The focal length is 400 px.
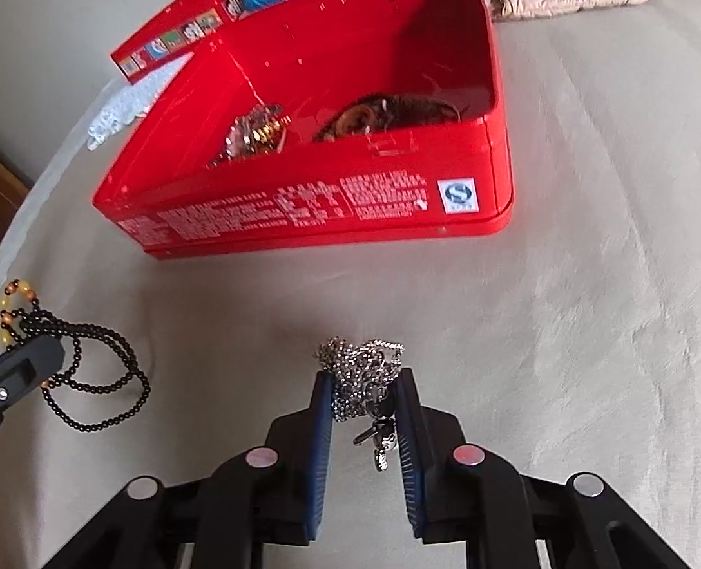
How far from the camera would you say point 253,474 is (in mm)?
73

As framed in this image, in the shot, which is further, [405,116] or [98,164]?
[98,164]

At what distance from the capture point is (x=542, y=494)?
0.07 m

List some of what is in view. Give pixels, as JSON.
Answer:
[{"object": "silver chain", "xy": [360, 367]}]

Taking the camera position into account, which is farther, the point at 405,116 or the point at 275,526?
the point at 405,116

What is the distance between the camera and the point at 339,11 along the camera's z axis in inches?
11.41

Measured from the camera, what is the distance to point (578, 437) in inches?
4.78

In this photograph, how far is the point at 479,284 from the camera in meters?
0.17

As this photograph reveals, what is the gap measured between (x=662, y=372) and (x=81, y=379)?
34.8 centimetres

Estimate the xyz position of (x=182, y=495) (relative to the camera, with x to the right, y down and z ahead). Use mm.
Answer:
(-36, 44, 69)

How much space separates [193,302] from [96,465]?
0.425 ft

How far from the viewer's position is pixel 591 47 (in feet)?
0.71

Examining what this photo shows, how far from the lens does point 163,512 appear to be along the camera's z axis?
6.2 centimetres

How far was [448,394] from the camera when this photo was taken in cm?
15.0

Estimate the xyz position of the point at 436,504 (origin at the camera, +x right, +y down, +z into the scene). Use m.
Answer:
(0.017, 0.044, 0.069)

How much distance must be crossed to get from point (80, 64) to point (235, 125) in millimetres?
883

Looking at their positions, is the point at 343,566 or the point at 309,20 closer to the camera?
the point at 343,566

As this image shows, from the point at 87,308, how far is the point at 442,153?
299mm
